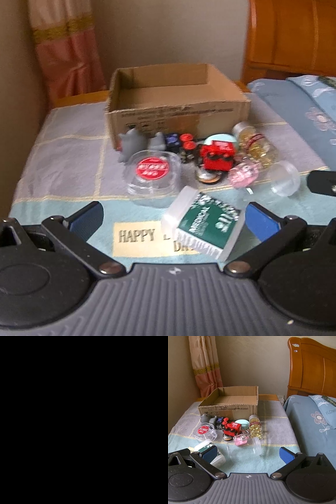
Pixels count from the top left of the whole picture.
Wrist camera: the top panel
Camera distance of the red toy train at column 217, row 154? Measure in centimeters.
roughly 31.2 cm
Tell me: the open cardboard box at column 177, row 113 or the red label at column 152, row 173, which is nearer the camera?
the red label
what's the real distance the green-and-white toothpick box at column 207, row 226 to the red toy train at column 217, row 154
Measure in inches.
roughly 4.8 in
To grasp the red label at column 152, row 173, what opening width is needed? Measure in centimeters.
roughly 4.6 cm
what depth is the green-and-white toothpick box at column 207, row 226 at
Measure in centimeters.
roughly 22.1 cm
